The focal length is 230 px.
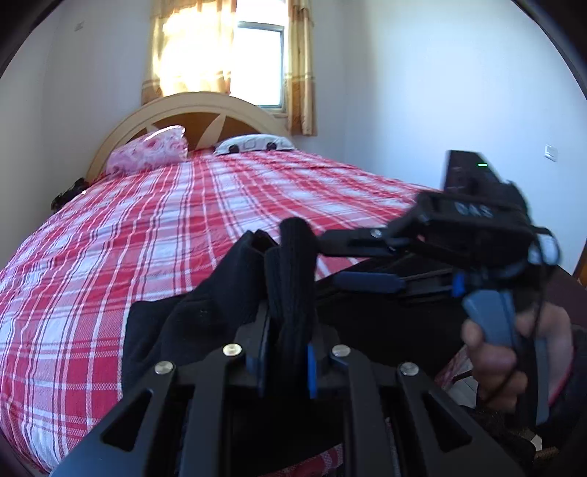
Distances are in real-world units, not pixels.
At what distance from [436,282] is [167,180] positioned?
0.947m

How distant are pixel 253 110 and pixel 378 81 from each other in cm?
118.3

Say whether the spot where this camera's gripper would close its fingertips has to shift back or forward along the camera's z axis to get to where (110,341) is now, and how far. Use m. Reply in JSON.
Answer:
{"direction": "forward", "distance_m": 0.040}

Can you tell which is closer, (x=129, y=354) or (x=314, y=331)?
(x=314, y=331)

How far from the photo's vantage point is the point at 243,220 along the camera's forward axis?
42.5 centimetres

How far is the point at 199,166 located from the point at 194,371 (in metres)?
1.124

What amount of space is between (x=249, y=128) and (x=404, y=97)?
135.2cm

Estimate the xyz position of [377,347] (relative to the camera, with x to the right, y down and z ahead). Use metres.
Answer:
(0.077, 0.082, 0.168)

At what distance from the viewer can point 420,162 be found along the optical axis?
145.5 cm

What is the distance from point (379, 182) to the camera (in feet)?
2.541

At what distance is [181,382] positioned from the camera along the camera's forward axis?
62 mm

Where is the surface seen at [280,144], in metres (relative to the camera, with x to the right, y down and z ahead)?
(-0.044, -0.760, 1.486)

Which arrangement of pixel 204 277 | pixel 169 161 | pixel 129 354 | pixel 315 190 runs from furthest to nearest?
1. pixel 169 161
2. pixel 315 190
3. pixel 204 277
4. pixel 129 354

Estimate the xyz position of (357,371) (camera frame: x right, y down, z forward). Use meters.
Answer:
(0.024, 0.041, 0.065)

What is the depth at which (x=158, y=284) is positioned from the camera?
0.261m

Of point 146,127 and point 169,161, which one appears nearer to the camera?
point 169,161

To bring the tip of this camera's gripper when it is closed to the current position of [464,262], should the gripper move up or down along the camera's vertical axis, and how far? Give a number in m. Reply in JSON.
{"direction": "up", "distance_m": 0.028}

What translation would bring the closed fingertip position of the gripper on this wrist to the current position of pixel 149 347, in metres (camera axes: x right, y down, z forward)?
(-0.114, 0.045, 0.019)

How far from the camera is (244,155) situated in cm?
128.1

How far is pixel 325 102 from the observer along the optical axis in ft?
5.983

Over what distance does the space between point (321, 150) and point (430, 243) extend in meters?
2.197

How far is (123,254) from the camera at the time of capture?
12.51 inches

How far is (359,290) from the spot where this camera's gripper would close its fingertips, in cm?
7.7

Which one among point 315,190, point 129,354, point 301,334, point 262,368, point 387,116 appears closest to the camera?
point 262,368

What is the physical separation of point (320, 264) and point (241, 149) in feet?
4.580

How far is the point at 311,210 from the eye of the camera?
0.436 meters

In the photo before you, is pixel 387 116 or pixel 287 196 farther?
pixel 387 116
